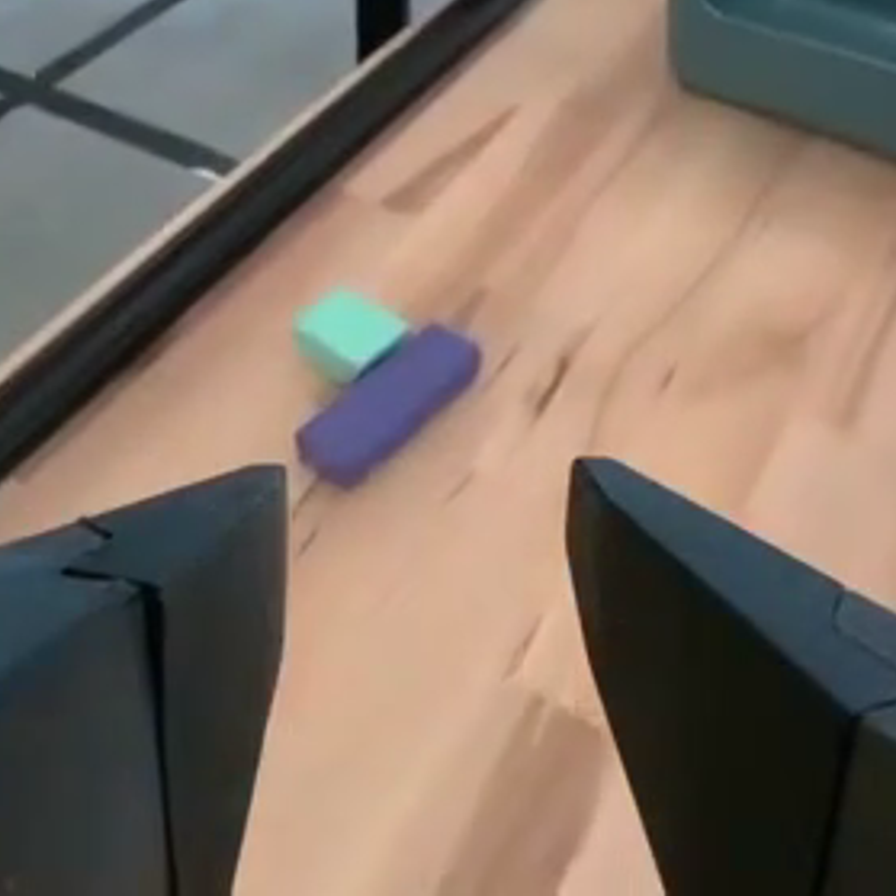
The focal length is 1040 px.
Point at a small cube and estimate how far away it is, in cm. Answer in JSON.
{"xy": [422, 377], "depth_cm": 38.1}
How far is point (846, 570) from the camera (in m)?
0.329
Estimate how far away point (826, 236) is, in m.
0.441
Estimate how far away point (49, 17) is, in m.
2.381
